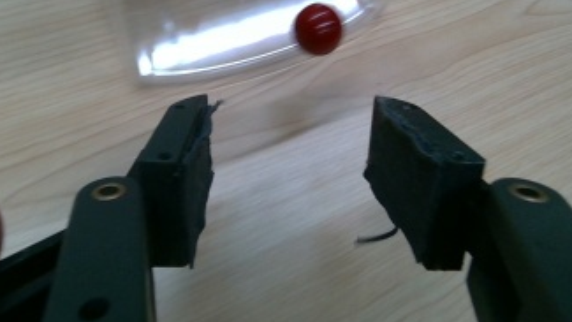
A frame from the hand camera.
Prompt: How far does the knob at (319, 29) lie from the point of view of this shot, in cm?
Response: 12.7cm.

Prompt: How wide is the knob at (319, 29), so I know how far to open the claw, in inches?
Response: 0.7in.

